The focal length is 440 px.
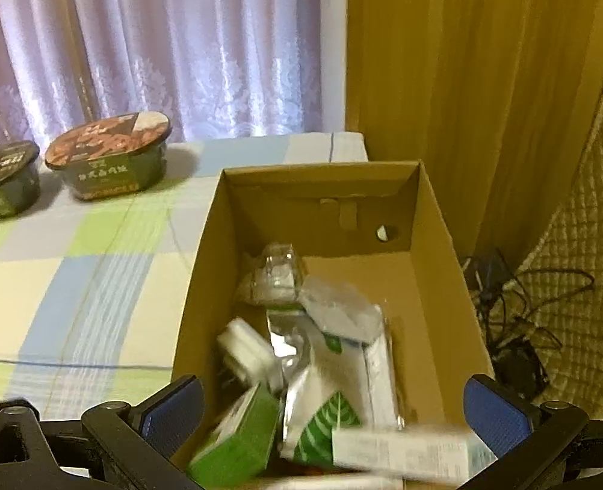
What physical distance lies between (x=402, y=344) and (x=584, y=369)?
0.460 meters

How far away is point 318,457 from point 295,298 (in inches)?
7.66

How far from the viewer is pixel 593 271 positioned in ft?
2.164

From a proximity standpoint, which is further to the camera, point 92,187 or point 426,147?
point 426,147

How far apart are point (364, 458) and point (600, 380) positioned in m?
0.564

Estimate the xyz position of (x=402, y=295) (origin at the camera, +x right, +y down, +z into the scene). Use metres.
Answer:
(0.111, 0.056, 0.489)

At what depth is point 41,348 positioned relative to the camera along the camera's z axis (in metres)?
0.460

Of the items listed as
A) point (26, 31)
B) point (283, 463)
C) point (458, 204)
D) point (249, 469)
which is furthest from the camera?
point (26, 31)

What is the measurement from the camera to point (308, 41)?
56.70 inches

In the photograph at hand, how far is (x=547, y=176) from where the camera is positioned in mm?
832

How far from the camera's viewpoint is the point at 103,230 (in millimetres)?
610

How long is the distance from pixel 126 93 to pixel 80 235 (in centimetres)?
114.6

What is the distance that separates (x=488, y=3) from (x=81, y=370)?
76.7cm

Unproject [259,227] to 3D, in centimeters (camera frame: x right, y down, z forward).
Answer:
(-4.8, -2.0, 51.2)

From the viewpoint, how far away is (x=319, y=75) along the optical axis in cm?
152.4

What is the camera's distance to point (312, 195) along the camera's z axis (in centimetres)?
48.0

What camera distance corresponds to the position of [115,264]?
0.556m

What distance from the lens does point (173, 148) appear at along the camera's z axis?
2.508ft

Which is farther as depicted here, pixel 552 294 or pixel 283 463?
pixel 552 294

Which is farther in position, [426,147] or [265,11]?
[265,11]

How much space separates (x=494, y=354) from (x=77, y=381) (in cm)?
68.1

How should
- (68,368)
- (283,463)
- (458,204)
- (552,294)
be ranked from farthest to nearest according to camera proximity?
(458,204) > (552,294) > (68,368) > (283,463)

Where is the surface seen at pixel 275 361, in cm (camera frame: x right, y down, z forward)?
(-2.2, 9.7, 36.7)
